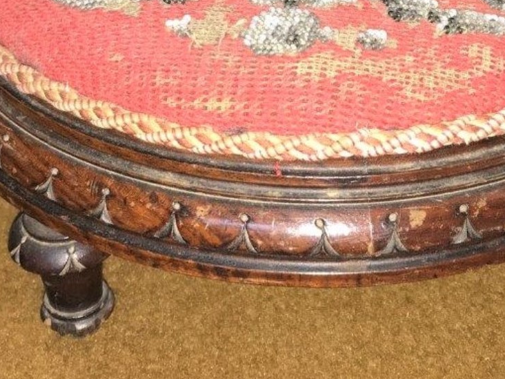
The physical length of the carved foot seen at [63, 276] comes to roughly 0.06 m.
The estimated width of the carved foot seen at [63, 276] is 0.04 m.
